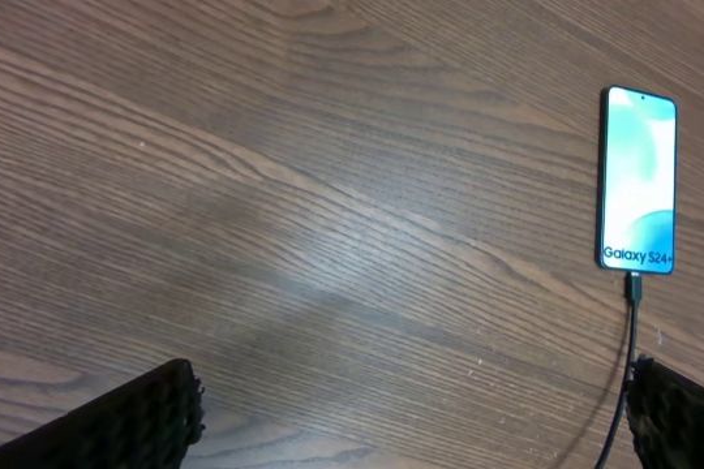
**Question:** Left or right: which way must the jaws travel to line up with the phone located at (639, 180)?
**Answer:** Right.

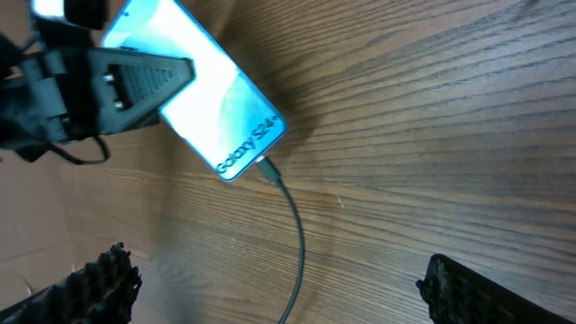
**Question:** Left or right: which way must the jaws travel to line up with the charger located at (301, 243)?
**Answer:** Right.

